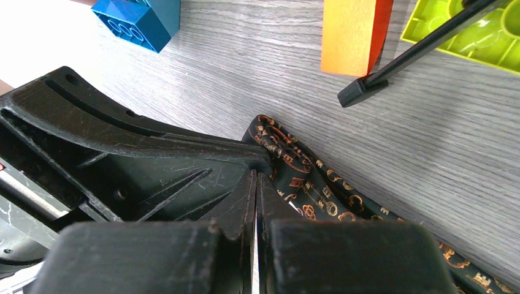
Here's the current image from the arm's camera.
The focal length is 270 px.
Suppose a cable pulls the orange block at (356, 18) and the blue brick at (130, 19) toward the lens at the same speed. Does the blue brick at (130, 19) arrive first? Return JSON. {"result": "no"}
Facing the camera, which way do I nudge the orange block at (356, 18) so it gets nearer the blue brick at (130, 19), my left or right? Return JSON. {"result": "right"}
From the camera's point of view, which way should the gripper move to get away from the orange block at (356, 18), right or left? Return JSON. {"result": "left"}
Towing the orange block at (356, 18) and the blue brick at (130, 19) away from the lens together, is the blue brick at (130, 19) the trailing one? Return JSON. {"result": "no"}
